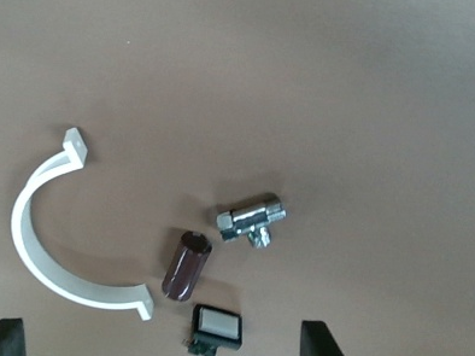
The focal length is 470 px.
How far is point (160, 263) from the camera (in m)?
0.444
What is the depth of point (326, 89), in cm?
35.7
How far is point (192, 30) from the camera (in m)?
0.337
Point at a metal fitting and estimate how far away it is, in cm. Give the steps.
Pixel: (251, 220)
Endpoints: (221, 236), (285, 214)
Apparent span = √((285 - 221)² + (236 - 214)²) = 68 px
Actual span ≈ 5.7 cm
Distance from the camera = focal length × actual span / apparent span = 470 × 5.7 / 68 = 39.4 cm
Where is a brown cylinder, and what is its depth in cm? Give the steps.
Pixel: (186, 263)
Endpoints: (172, 300), (200, 233)
Apparent span = √((200 - 172)² + (300 - 233)²) = 73 px
Actual span ≈ 6.7 cm
Distance from the camera = focal length × actual span / apparent span = 470 × 6.7 / 73 = 43.1 cm
